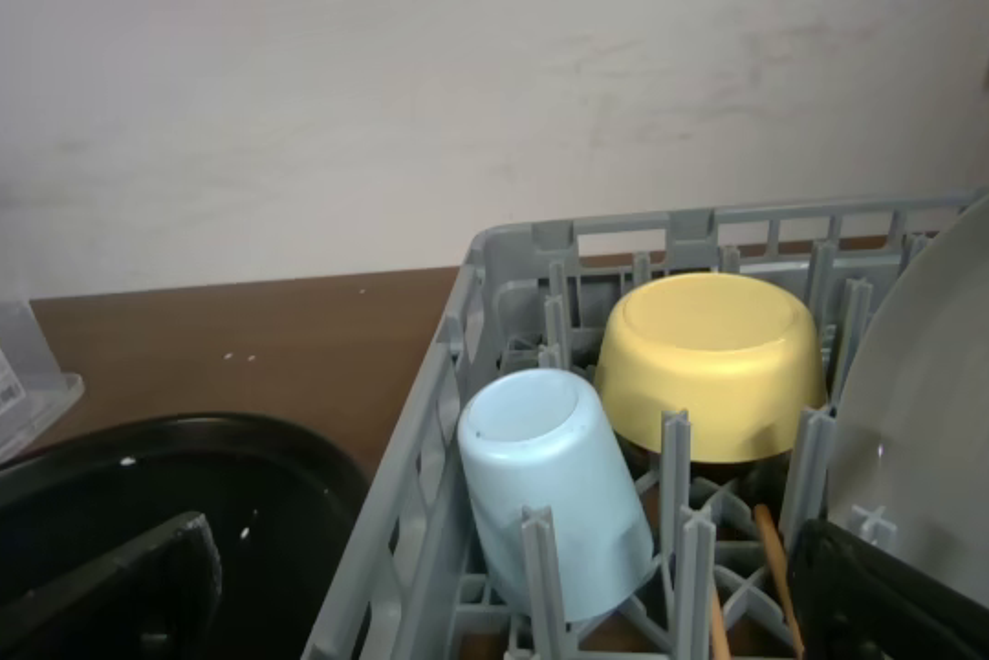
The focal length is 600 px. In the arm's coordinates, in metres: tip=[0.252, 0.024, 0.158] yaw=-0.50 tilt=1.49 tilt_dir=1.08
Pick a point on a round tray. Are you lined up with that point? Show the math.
Round tray: at (97, 495)
Going straight down, the gripper lands: below the image
Gap right in the image ~ -0.285 m
Gap up in the image ~ 0.213 m
Image right, in the arm's axes = (cos(yaw), sin(yaw)) = (cos(-0.50), sin(-0.50)) = (0.878, -0.479)
Image up, in the arm's axes = (-sin(yaw), cos(yaw)) = (0.479, 0.878)
Move = gap right * image right + gap up * image up = -0.285 * (0.878, -0.479) + 0.213 * (0.479, 0.878) = (-0.148, 0.324) m
Goal = tip + move = (0.252, 0.024) + (-0.148, 0.324) = (0.104, 0.348) m
Distance to move = sqrt((-0.148)**2 + 0.324**2) = 0.356 m
Lined up (within 0.02 m)? 0.356 >= 0.02, so no
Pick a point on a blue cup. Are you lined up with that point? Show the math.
Blue cup: at (544, 486)
Going straight down, the gripper lands: below the image
Gap right in the image ~ 0.006 m
Gap up in the image ~ 0.096 m
Image right, in the arm's axes = (cos(yaw), sin(yaw)) = (cos(-0.50), sin(-0.50)) = (0.878, -0.479)
Image up, in the arm's axes = (-sin(yaw), cos(yaw)) = (0.479, 0.878)
Move = gap right * image right + gap up * image up = 0.006 * (0.878, -0.479) + 0.096 * (0.479, 0.878) = (0.051, 0.081) m
Goal = tip + move = (0.252, 0.024) + (0.051, 0.081) = (0.303, 0.105) m
Distance to move = sqrt(0.051**2 + 0.081**2) = 0.096 m
Lined up (within 0.02 m)? 0.096 >= 0.02, so no
